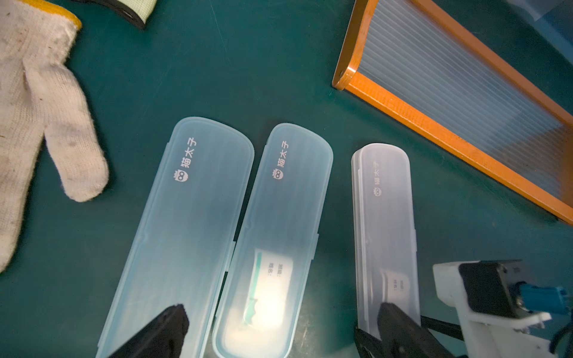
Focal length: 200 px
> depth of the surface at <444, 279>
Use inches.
5.9
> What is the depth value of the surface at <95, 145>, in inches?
6.3
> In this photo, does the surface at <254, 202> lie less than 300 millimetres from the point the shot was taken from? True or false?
true
